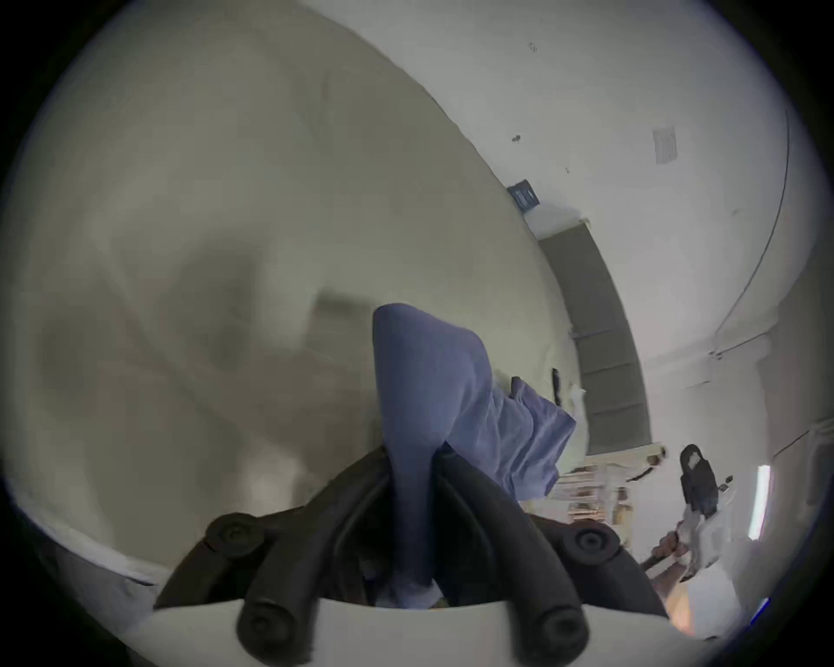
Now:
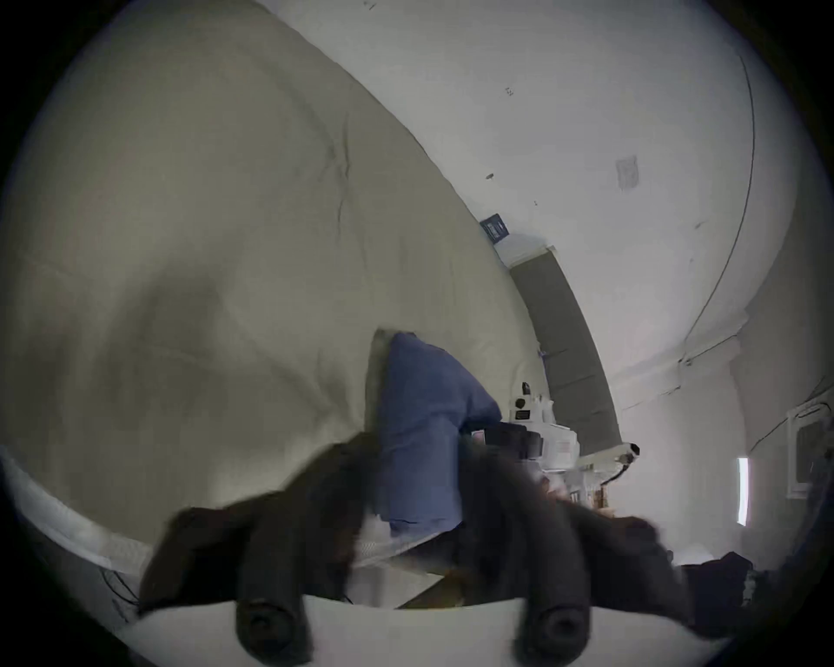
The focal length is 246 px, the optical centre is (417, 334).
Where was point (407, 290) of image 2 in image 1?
[376, 253]
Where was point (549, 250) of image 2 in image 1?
[582, 223]
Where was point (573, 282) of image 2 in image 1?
[610, 260]
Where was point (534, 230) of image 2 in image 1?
[566, 200]
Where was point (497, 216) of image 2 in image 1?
[525, 183]
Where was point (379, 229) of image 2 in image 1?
[344, 183]
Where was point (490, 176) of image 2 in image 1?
[517, 138]
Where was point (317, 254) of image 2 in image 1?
[240, 216]
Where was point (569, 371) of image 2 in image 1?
[601, 357]
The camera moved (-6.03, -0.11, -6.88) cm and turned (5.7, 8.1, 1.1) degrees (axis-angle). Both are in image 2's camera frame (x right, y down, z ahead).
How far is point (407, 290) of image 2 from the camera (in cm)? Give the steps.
In image 1: (376, 253)
Lens distortion: small
Without the rotation = (376, 253) rotated by (-5.7, -8.1, -1.1) degrees = (339, 278)
Disparity in x = 339 - 407 = -68 px
Pixels from centre = 339 - 417 = -78 px
Depth = (focal length × move right - pixels from centre × move ahead) / disparity = (246 × (-6.03) - (-78) × (-6.88)) / (-68) = (-1483.38 - 536.64) / (-68) = -2020.02 / (-68) = 29.7 cm
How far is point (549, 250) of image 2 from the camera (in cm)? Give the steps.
In image 1: (582, 223)
Lens distortion: too large to triangulate
Depth by eye ≈ 131.4 cm
